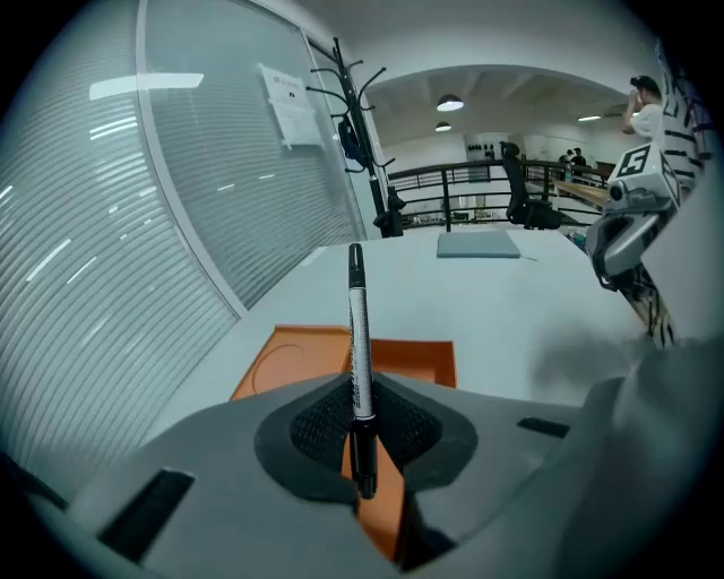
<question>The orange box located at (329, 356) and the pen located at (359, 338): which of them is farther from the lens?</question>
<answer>The orange box</answer>
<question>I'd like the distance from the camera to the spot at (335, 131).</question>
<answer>About 90.6 centimeters</answer>
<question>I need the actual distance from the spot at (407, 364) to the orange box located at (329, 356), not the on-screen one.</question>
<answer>About 10.9 centimeters</answer>
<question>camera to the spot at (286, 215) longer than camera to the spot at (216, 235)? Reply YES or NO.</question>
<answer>YES</answer>
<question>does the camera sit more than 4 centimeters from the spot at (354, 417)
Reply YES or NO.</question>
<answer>YES</answer>
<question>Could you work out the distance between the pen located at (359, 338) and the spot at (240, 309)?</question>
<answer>About 53.2 centimeters</answer>
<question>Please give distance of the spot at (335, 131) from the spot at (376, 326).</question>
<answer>About 130.0 centimeters</answer>
